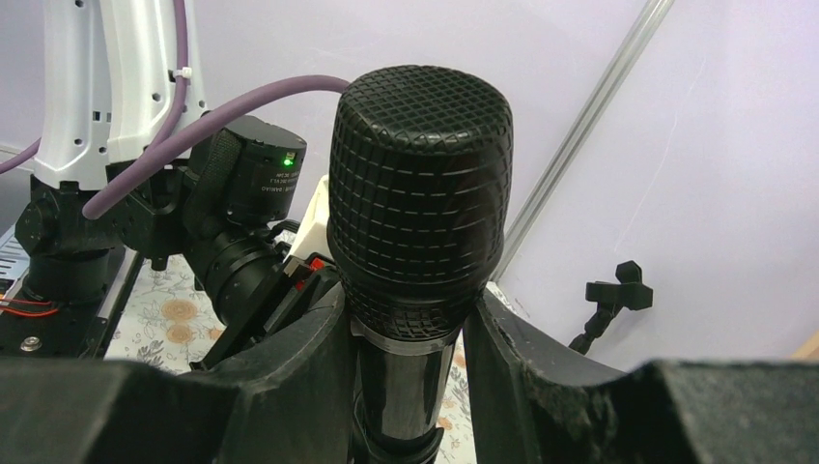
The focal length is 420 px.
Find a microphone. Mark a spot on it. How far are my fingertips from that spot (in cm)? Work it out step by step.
Where the fingertips would meet: pixel (411, 288), depth ≈ 14.9 cm
Microphone: pixel (422, 132), depth ≈ 8.3 cm
Forward = object depth − fingertip depth = 8.3 − 14.9 = -6.6 cm
Right of the fingertips ≈ 0.3 cm
Down from the fingertips ≈ -3.9 cm
Straight-line distance = √(forward² + right² + down²) = √((-6.6)² + 0.3² + (-3.9)²) = 7.7 cm
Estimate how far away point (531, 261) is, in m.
0.950
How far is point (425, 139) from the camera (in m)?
0.083
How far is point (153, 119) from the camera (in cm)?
28.4
